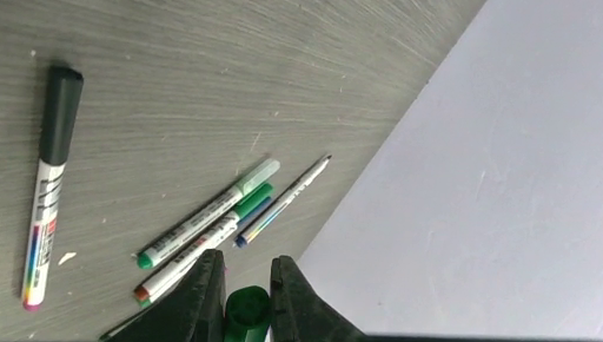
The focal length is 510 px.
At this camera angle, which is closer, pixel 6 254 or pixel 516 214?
pixel 6 254

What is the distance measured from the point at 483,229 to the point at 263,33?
509 mm

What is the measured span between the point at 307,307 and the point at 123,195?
196mm

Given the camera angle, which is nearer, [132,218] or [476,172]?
[132,218]

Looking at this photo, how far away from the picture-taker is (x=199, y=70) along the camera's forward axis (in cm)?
25.2

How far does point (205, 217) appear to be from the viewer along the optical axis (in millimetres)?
355

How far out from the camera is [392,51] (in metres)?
0.485

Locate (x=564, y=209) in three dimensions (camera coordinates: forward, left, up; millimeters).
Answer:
(656, -322, -48)

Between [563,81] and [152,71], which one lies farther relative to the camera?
[563,81]

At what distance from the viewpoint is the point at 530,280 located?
676mm

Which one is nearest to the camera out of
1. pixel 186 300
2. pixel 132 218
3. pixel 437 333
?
pixel 186 300

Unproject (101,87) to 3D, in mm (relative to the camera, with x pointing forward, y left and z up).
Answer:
(203, 82, 34)

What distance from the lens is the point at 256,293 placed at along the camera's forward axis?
139 millimetres

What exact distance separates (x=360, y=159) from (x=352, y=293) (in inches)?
8.52

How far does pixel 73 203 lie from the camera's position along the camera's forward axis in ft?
0.769

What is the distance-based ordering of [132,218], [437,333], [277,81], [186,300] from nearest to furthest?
[186,300]
[132,218]
[277,81]
[437,333]

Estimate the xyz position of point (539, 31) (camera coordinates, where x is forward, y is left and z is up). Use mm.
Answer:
(650, -285, 167)

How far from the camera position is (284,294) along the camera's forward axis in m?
0.103

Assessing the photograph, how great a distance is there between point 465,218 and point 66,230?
564 millimetres

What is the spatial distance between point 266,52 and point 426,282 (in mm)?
519

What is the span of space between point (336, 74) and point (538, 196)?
38.8cm

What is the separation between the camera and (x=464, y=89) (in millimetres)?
685

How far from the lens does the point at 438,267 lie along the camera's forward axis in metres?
0.715
